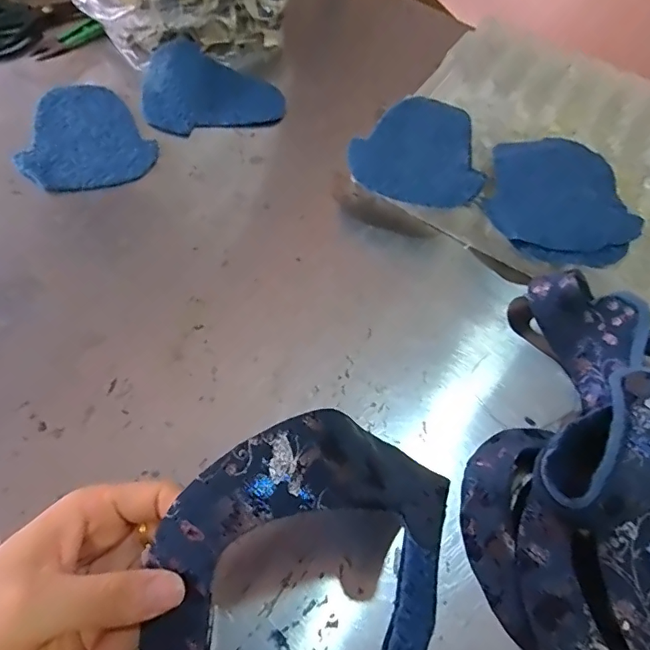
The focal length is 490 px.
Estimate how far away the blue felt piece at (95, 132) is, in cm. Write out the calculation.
Edge pixels: (13, 157), (157, 157)
Real span ≈ 14.6 cm
Apparent span = 157 − 13 = 144 px
Distance = focal length × real span ÷ apparent span = 490 × 14.6 ÷ 144 = 49.7 cm
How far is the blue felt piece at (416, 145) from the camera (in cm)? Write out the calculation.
Edge pixels: (351, 175), (483, 175)
Real span ≈ 13.0 cm
Apparent span = 483 − 351 = 132 px
Distance = focal length × real span ÷ apparent span = 490 × 13.0 ÷ 132 = 48.3 cm
